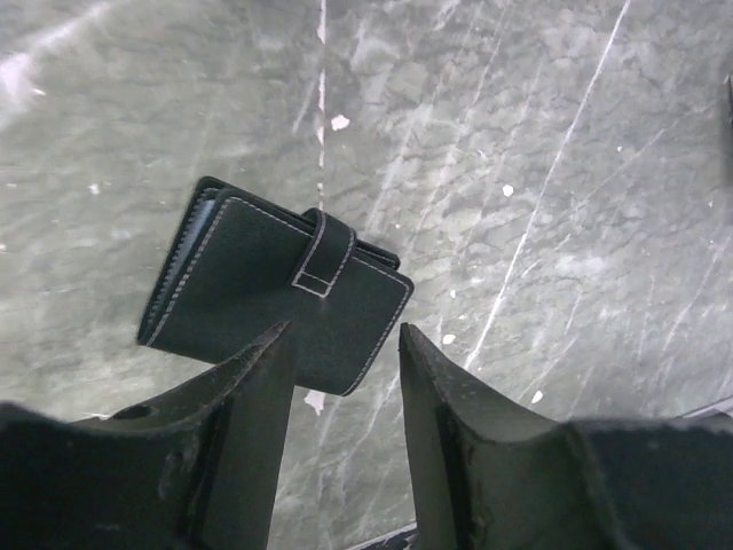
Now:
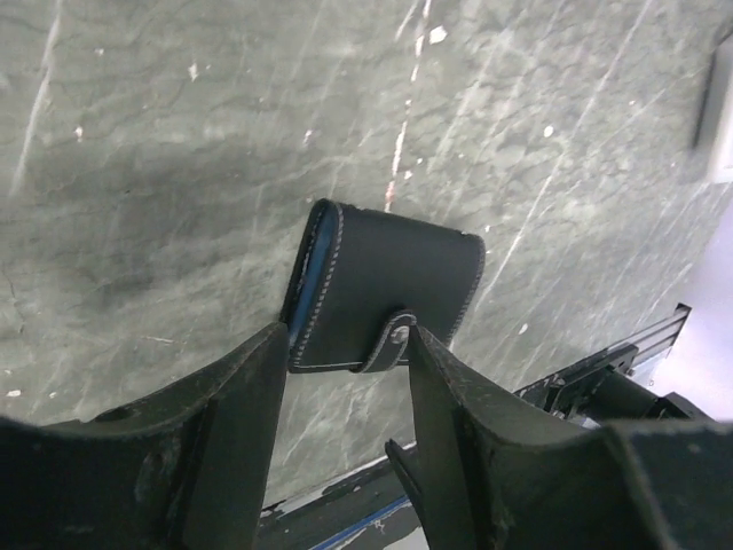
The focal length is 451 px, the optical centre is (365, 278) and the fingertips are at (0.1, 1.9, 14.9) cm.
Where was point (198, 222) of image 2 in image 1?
[118, 310]
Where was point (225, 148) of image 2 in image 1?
[133, 246]
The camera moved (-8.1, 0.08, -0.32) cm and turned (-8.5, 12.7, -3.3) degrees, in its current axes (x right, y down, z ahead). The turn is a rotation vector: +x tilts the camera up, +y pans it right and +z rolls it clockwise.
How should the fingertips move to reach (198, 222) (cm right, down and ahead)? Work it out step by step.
Match in image 1: (118, 310)
Lens distortion: small
Without the rotation = (118, 310) rotated by (8.5, -12.7, 3.3) degrees = (-34, 222)
Shift in x = -34 - 198 = -232 px
Pixels from centre = -34 - 365 = -399 px
Depth = (focal length * move right - pixels from centre * move ahead) / shift = (451 * (-8.1) - (-399) * (-0.32)) / (-232) = (-3653.1 - 127.68) / (-232) = -3780.78 / (-232) = 16.3 cm
Right of the camera = (x - centre x) * depth / focal length = (198 - 365) * 16.3 / 451 = -6.0 cm
Down from the camera = (y - centre y) * depth / focal length = (222 - 278) * 16.3 / 451 = -2.0 cm
Offset = (right, down, depth) - fingertips = (-6.0, -2.0, 16.3) - (0.1, 1.9, 14.9) = (-6.1, -3.9, 1.4) cm
Between the fingers? no
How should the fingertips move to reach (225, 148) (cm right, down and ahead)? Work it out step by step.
Match in image 1: (133, 246)
Lens distortion: small
Without the rotation = (133, 246) rotated by (8.5, -12.7, 3.3) degrees = (-17, 147)
Shift in x = -17 - 225 = -242 px
Pixels from centre = -17 - 365 = -382 px
Depth = (focal length * move right - pixels from centre * move ahead) / shift = (451 * (-8.1) - (-382) * (-0.32)) / (-242) = (-3653.1 - 122.24) / (-242) = -3775.34 / (-242) = 15.6 cm
Right of the camera = (x - centre x) * depth / focal length = (225 - 365) * 15.6 / 451 = -4.8 cm
Down from the camera = (y - centre y) * depth / focal length = (148 - 278) * 15.6 / 451 = -4.5 cm
Offset = (right, down, depth) - fingertips = (-4.8, -4.5, 15.6) - (0.1, 1.9, 14.9) = (-4.9, -6.4, 0.7) cm
Between the fingers? no
